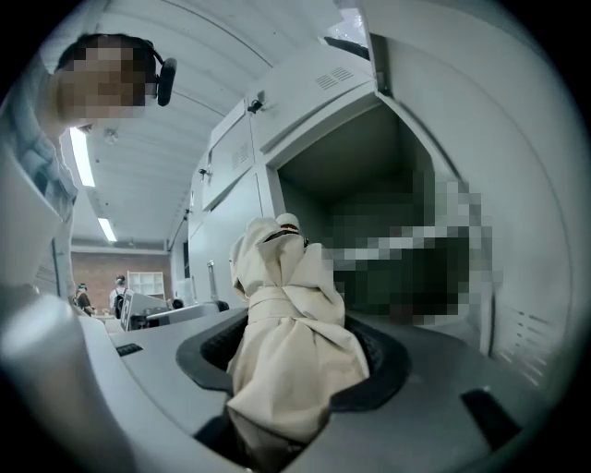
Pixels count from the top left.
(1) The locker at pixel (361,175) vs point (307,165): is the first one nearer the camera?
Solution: no
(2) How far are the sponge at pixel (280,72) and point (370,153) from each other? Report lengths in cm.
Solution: no sponge in this image
